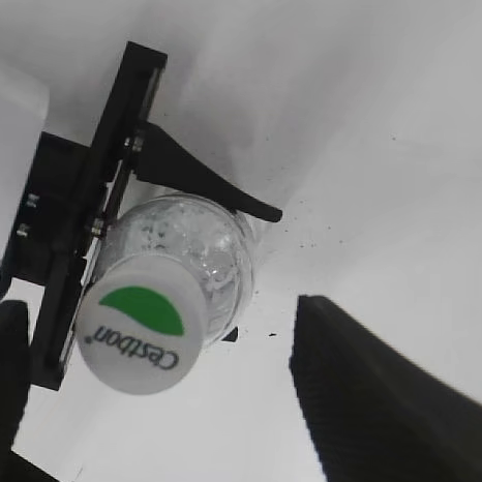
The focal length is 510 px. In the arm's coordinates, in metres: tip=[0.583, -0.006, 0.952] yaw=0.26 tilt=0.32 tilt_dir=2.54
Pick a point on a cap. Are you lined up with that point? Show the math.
Cap: at (140, 323)
Where the gripper would land: (163, 335)
Offset right in the picture ≈ -0.004 m
Offset up in the picture ≈ 0.003 m
Picture right, in the arm's axes = (cos(yaw), sin(yaw)) = (cos(0.26), sin(0.26)) = (0.966, 0.257)
Picture up, in the arm's axes = (-sin(yaw), cos(yaw)) = (-0.257, 0.966)
Move = offset right × picture right + offset up × picture up = -0.004 × (0.966, 0.257) + 0.003 × (-0.257, 0.966) = (-0.005, 0.002) m
Goal = tip + move = (0.583, -0.006) + (-0.005, 0.002) = (0.578, -0.004) m
Length of the move = √((-0.005)² + 0.002²) = 0.005 m
Lined up (within 0.02 m)? 0.005 < 0.02, so yes
